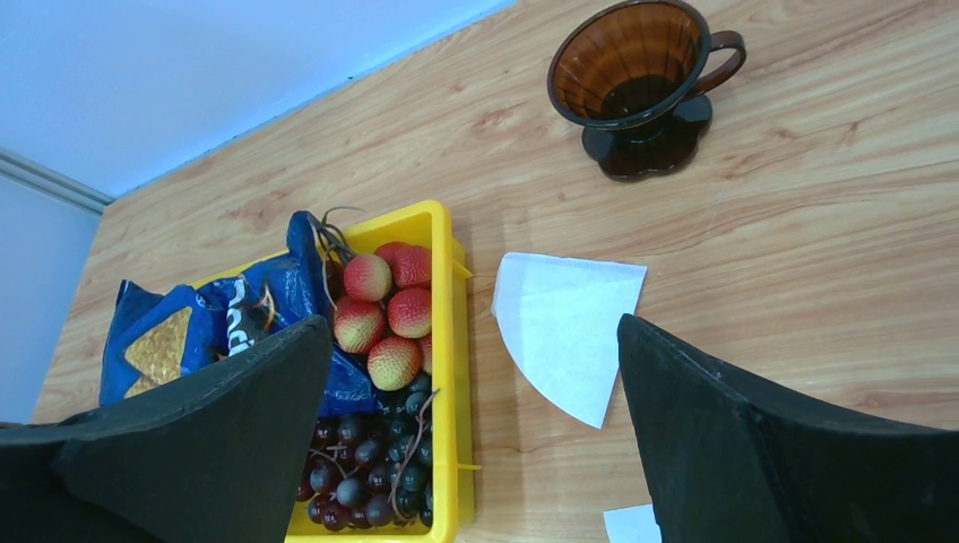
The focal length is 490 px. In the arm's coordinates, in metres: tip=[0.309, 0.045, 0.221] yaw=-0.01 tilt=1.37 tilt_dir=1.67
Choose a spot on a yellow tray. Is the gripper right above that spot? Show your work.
Yellow tray: at (417, 225)
Spot straight below the gripper: (615, 425)
Error right in the picture ≈ -0.127 m
Error up in the picture ≈ 0.157 m
Picture right, in the arm's axes = (cos(yaw), sin(yaw)) = (cos(-0.01), sin(-0.01)) = (1.000, -0.010)
Picture up, in the arm's axes = (-sin(yaw), cos(yaw)) = (0.010, 1.000)
Move = error right * picture right + error up * picture up = -0.127 * (1.000, -0.010) + 0.157 * (0.010, 1.000) = (-0.125, 0.158) m
New position = tip + move = (0.309, 0.045) + (-0.125, 0.158) = (0.184, 0.203) m
Length of the move = sqrt((-0.125)^2 + 0.158^2) = 0.201 m
Lined up (within 0.02 m)? 0.201 >= 0.02, so no
